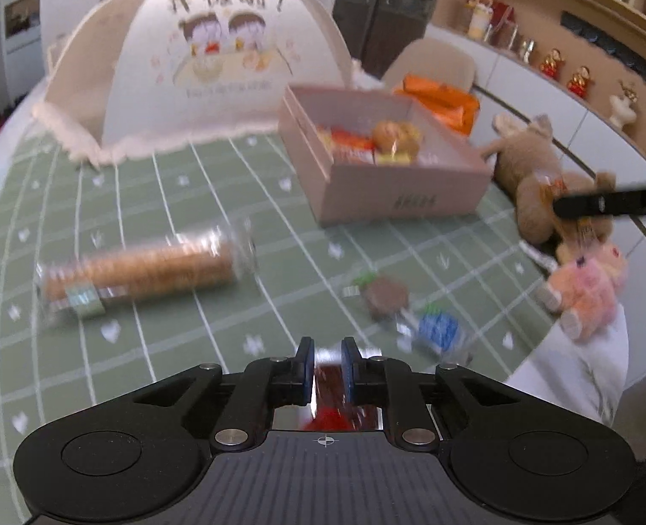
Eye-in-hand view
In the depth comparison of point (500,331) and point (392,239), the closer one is point (500,331).
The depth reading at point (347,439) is 6.3 cm.
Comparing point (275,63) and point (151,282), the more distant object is point (275,63).
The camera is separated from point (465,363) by 22.6 cm.
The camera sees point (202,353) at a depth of 19.7 cm.
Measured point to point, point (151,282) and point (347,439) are 18.9 cm apart.
